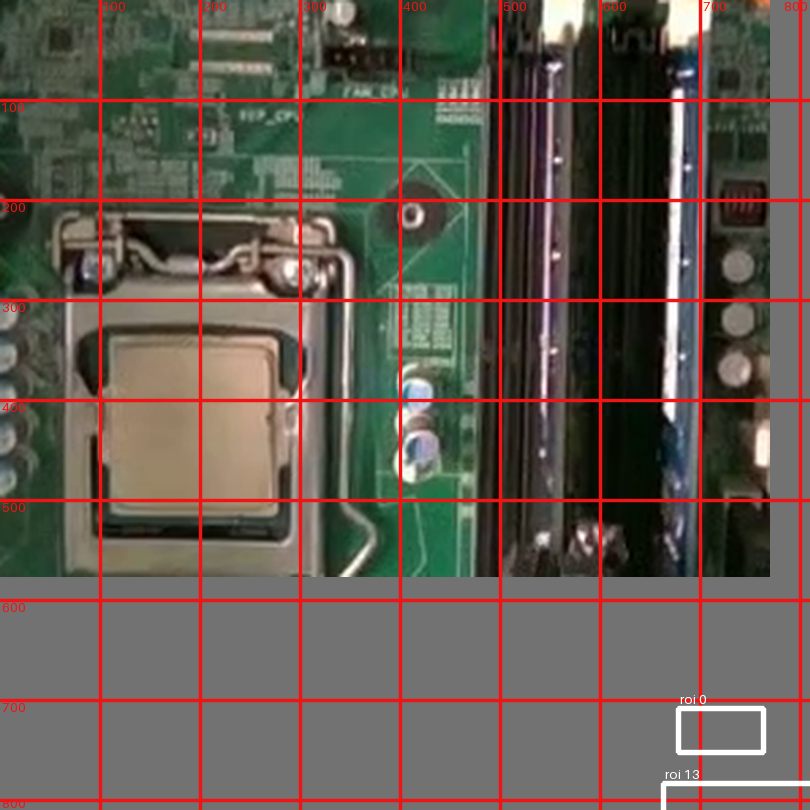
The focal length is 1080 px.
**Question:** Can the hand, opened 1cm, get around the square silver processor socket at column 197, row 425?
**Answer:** no

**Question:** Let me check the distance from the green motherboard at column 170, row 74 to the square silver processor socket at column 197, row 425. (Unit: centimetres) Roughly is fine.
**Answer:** 6

